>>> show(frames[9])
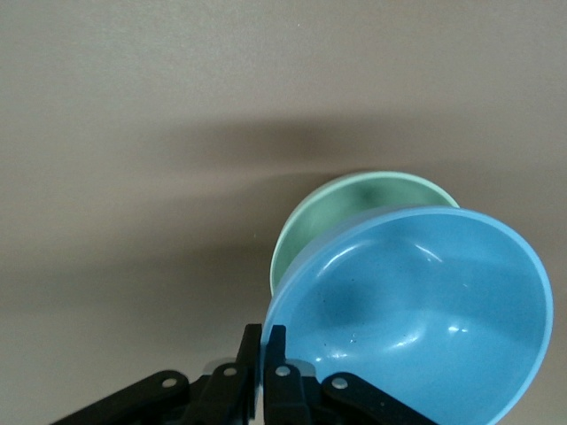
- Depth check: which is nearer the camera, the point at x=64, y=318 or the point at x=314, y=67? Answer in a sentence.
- Of the two, the point at x=64, y=318 and the point at x=314, y=67, the one nearest the camera is the point at x=314, y=67.
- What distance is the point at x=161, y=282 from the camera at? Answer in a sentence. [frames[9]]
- The image puts the point at x=161, y=282 at a depth of 27 cm.
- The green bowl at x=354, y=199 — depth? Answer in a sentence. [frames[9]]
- From the lens, the green bowl at x=354, y=199 is about 23 cm away.
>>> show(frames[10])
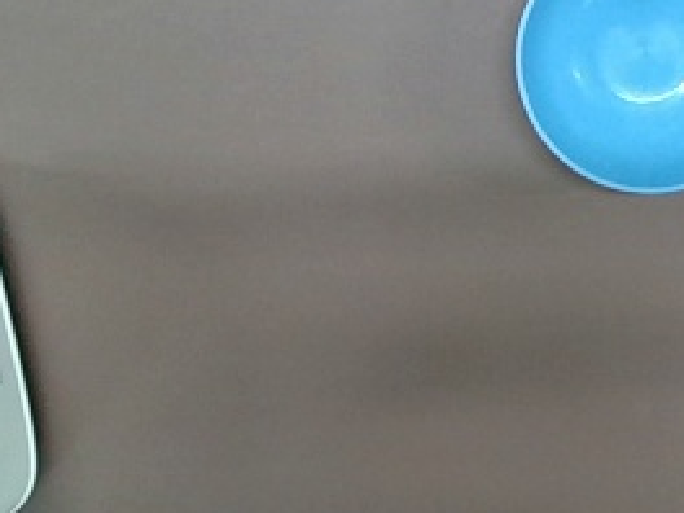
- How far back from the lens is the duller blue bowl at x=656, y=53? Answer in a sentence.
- The camera is separated from the duller blue bowl at x=656, y=53 by 50 cm.
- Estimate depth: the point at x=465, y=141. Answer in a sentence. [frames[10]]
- The point at x=465, y=141 lies at roughly 55 cm from the camera.
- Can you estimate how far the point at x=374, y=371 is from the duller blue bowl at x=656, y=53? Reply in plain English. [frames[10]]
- Straight-line distance, the duller blue bowl at x=656, y=53 to the point at x=374, y=371: 24 cm.
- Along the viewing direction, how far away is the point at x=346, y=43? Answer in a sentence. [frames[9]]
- The point at x=346, y=43 appears at a camera distance of 22 cm.
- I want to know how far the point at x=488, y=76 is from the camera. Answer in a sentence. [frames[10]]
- In camera coordinates, the point at x=488, y=76 has a depth of 54 cm.
